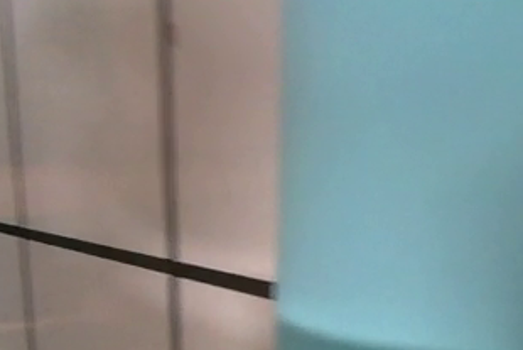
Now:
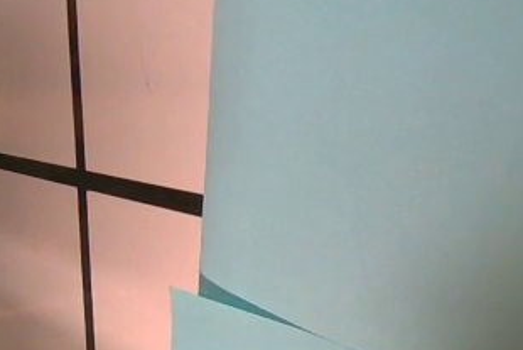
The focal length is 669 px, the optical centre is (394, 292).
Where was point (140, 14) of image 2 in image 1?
[224, 137]
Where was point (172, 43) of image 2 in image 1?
[251, 161]
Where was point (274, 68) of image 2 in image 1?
[335, 184]
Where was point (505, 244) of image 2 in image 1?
[521, 323]
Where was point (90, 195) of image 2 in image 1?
[179, 279]
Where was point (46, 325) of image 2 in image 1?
out of view
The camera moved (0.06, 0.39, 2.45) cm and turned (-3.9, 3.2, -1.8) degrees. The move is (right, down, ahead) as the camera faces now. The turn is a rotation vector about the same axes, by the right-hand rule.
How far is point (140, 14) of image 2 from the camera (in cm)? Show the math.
In image 1: (224, 137)
Lens distortion: small
With the camera's turn undone = (224, 137) rotated by (3.9, -3.2, 1.8) degrees = (186, 79)
Shift in y = 79 - 14 = 65 px
Pixels from centre = 79 - 292 = -213 px
Depth = (focal length · move down - pixels from centre · move ahead) / shift = (669 · 0.39 - (-213) · 2.45) / 65 = (260.91 - (-521.85)) / 65 = 782.76 / 65 = 12.0 cm
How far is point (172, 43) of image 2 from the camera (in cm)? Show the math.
In image 1: (251, 161)
Lens distortion: small
With the camera's turn undone = (251, 161) rotated by (3.9, -3.2, 1.8) degrees = (214, 106)
Shift in y = 106 - 43 = 63 px
Pixels from centre = 106 - 292 = -186 px
Depth = (focal length · move down - pixels from centre · move ahead) / shift = (669 · 0.39 - (-186) · 2.45) / 63 = (260.91 - (-455.7)) / 63 = 716.61 / 63 = 11.4 cm
